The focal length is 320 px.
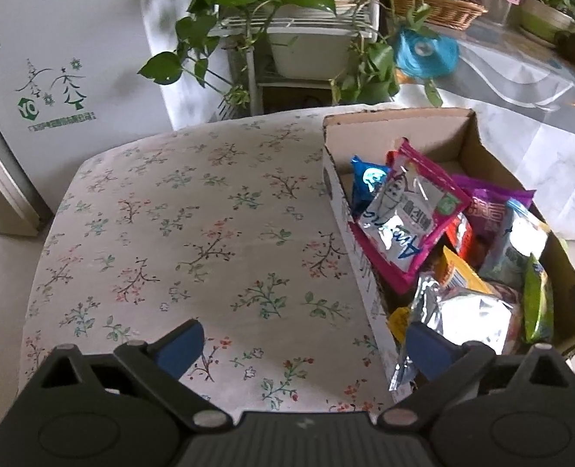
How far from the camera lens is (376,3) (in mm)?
360

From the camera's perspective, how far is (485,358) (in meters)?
0.08

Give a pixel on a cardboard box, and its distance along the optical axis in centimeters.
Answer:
(469, 147), 34.7 centimeters

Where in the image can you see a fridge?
(49, 65)

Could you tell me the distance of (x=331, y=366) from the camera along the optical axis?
0.813ft

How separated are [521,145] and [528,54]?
0.607 feet

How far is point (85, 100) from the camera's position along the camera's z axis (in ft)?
1.42

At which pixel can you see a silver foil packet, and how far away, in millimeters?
(469, 316), 171 millimeters

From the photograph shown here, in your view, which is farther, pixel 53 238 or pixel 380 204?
pixel 53 238

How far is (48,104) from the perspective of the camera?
0.44m

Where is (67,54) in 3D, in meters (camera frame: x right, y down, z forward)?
(-0.351, -0.285, 0.361)

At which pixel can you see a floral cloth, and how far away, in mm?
(188, 233), 341 mm

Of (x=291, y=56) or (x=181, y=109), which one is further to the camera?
(x=291, y=56)

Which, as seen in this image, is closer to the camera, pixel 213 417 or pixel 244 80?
pixel 213 417

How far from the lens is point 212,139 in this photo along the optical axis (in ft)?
1.54

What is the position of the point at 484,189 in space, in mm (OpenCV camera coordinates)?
(187, -44, 266)

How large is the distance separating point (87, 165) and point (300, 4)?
413 millimetres

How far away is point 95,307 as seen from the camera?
0.942 feet

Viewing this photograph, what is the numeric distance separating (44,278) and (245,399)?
11.50 inches

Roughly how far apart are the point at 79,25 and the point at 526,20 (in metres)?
0.89

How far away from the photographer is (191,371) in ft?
0.82
